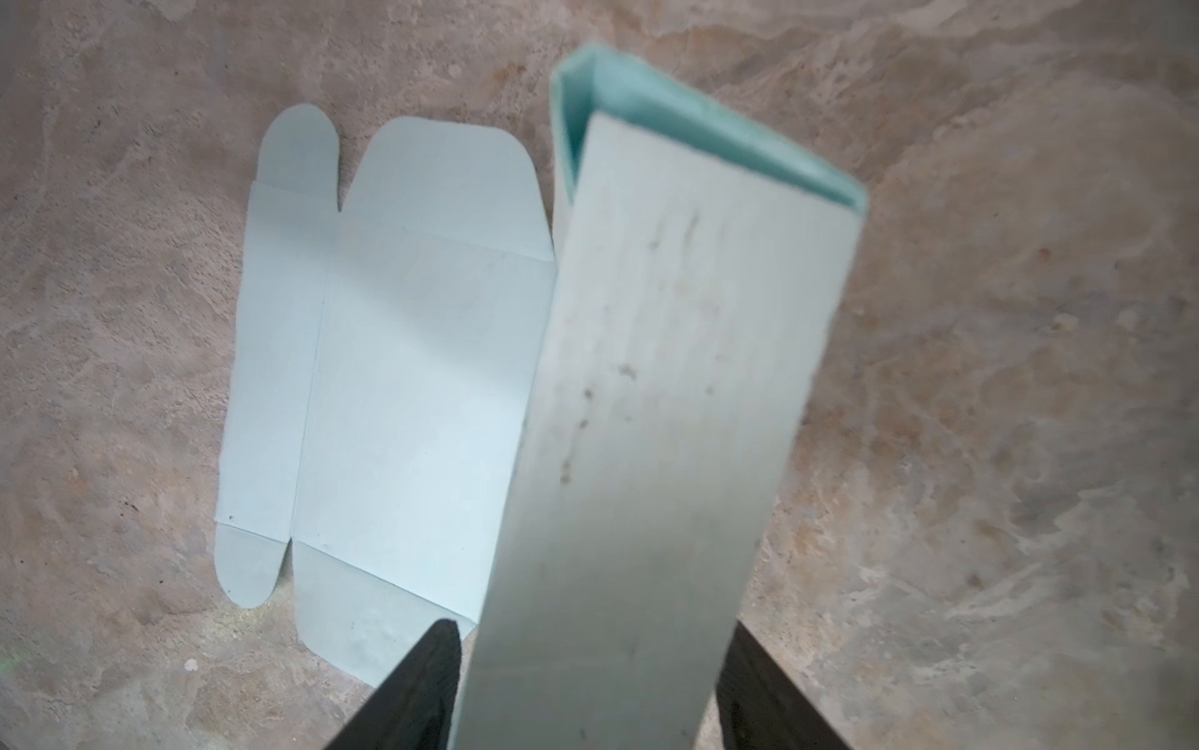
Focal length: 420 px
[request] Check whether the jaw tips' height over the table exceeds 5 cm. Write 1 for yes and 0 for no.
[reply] 1
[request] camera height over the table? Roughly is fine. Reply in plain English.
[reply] It's 16 cm up.
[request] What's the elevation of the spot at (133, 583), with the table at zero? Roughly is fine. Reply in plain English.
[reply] It's 0 cm up.
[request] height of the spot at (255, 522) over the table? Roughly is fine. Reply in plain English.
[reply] It's 0 cm up.
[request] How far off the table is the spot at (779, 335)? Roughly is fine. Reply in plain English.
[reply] Its height is 10 cm.
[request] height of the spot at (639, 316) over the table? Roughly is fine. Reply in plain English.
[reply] It's 11 cm up.
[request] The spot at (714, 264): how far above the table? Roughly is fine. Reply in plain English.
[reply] It's 11 cm up.
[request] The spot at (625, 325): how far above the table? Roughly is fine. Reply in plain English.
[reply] It's 11 cm up.
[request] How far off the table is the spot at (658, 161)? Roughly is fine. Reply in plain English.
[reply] It's 11 cm up.
